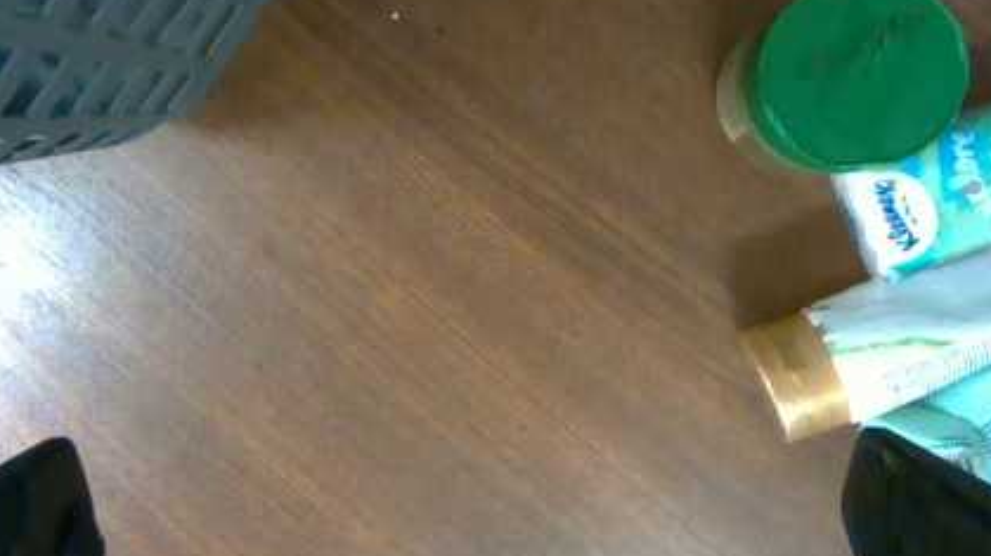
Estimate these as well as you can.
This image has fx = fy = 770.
**On which side of the gripper's jaws does the green jar appear in the photo, left or right? Answer in JSON.**
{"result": "right"}

**If the mint pouch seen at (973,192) is your reference, is the green jar up or down in this image? Answer in JSON.**
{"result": "up"}

**Which lateral direction increases the gripper's distance from the mint pouch? Answer in JSON.**
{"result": "left"}

